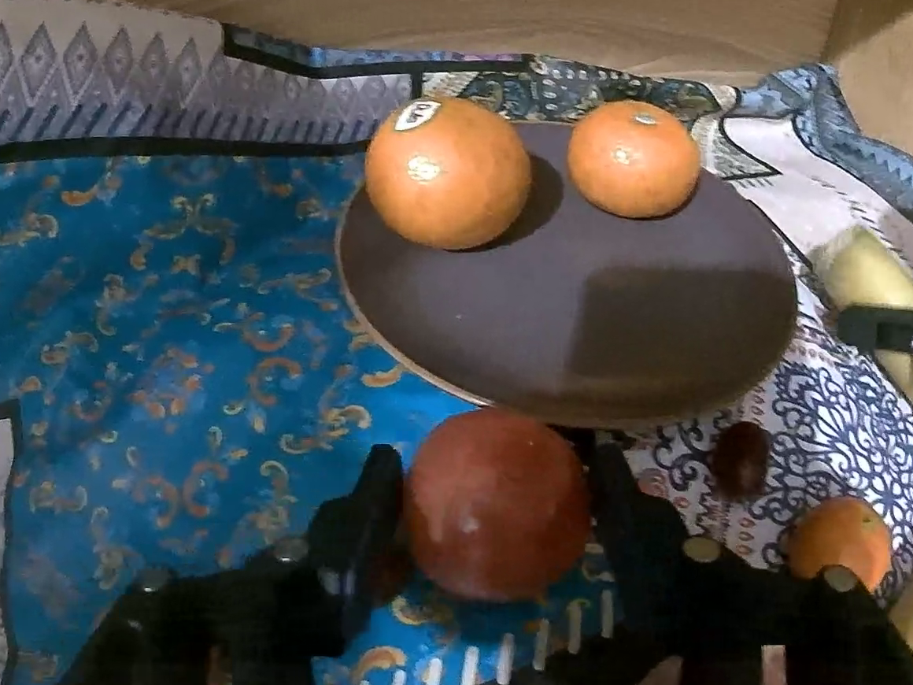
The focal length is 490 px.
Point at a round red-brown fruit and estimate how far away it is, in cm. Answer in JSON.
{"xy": [498, 523], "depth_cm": 9.6}
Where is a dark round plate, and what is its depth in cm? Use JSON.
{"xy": [585, 318], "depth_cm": 18.3}
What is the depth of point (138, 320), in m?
0.168
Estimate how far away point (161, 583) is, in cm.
6.1
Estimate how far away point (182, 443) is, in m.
0.139
